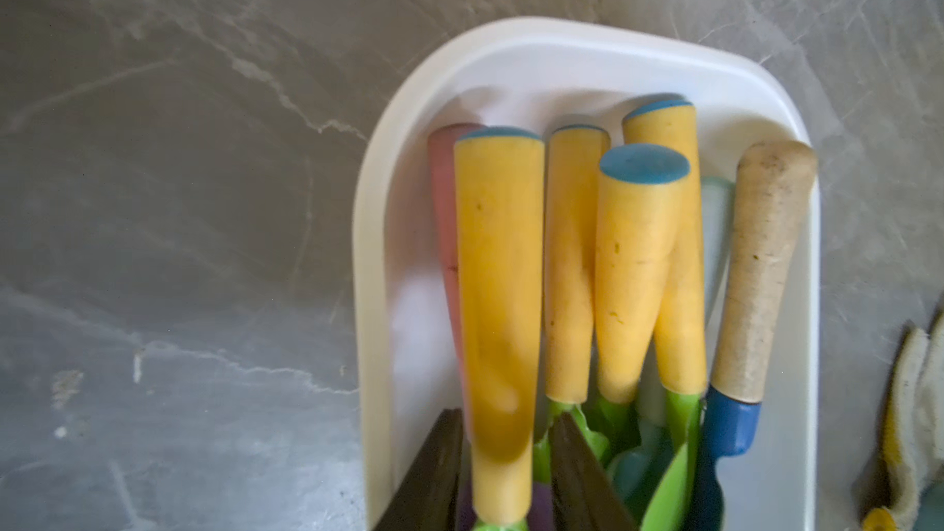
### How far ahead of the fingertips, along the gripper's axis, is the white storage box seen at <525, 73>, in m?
It's 0.041 m.

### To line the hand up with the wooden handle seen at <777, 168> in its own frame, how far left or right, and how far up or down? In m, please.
Shift 0.094 m right and 0.054 m up.

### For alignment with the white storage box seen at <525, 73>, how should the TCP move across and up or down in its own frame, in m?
It's 0.008 m right and 0.082 m up.

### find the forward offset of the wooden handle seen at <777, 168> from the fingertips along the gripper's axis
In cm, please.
The wooden handle seen at <777, 168>: 5.1 cm.

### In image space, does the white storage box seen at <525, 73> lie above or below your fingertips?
In the photo, the white storage box seen at <525, 73> is above the fingertips.

